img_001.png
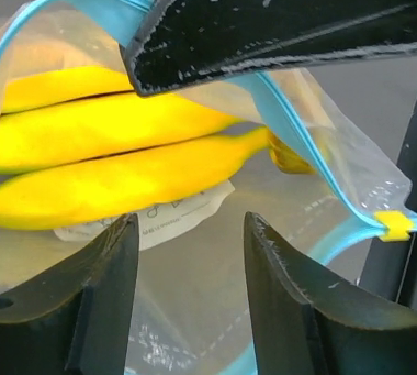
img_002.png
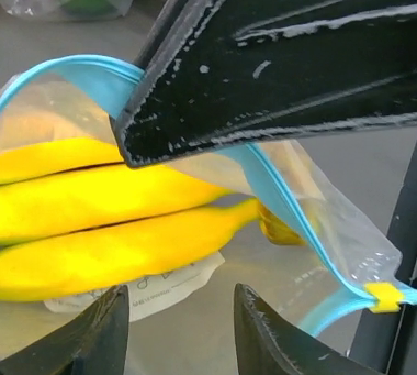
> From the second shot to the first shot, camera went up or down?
down
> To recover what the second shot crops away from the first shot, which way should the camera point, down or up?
down
